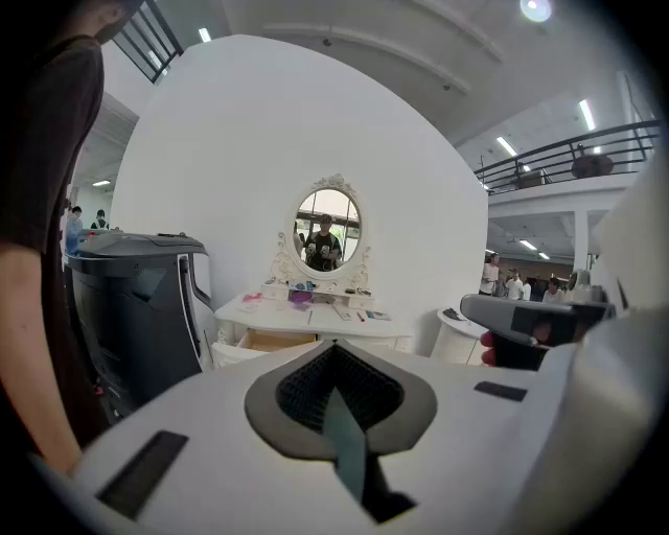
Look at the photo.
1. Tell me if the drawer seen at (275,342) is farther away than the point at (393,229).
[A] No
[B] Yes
A
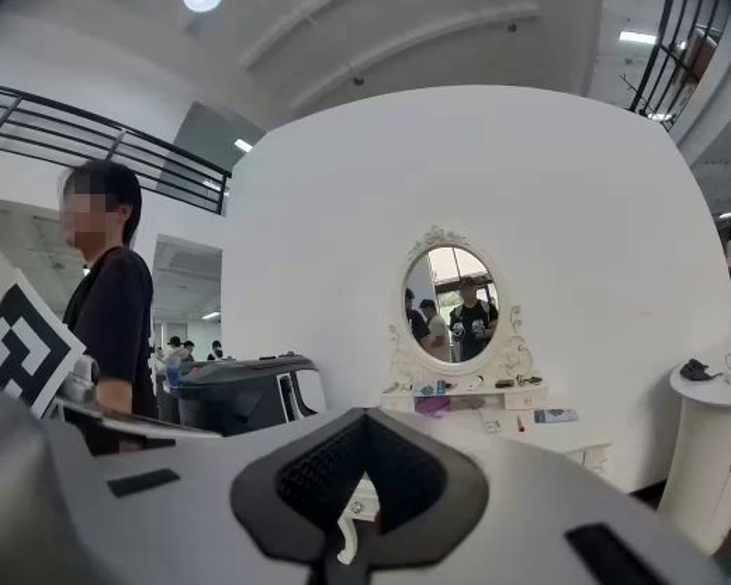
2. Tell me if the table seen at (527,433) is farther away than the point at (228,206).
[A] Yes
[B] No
B
